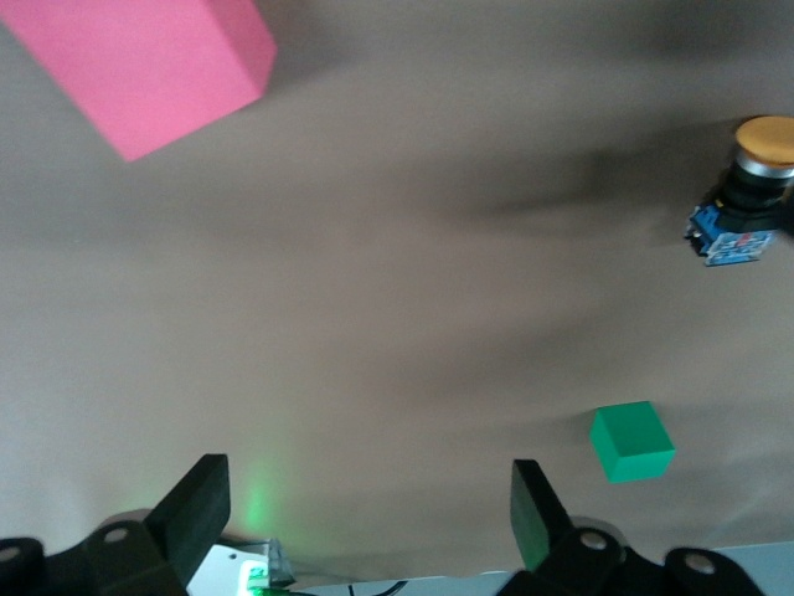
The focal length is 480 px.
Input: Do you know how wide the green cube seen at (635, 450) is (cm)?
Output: roughly 6.4 cm
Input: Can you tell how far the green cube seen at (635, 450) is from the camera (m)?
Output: roughly 0.407 m
